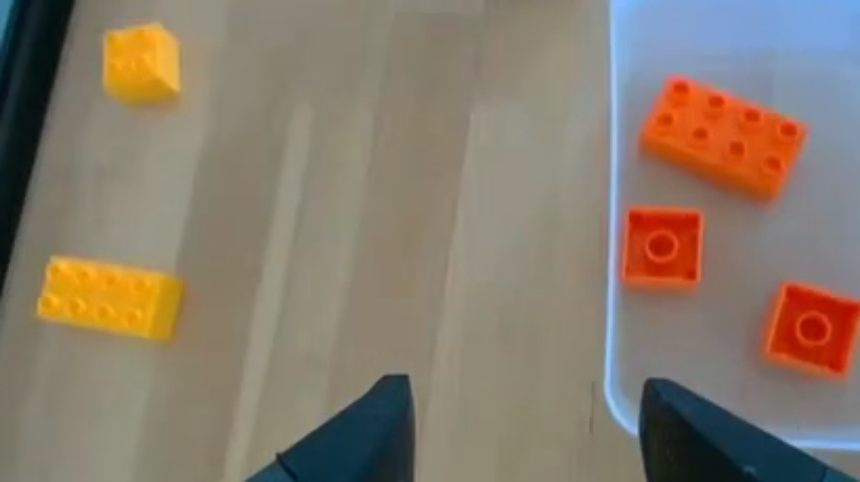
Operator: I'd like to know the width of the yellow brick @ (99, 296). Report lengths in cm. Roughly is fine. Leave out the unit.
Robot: 3
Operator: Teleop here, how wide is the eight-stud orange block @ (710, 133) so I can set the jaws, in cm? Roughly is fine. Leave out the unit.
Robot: 4
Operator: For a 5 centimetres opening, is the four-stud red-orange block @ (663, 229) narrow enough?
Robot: yes
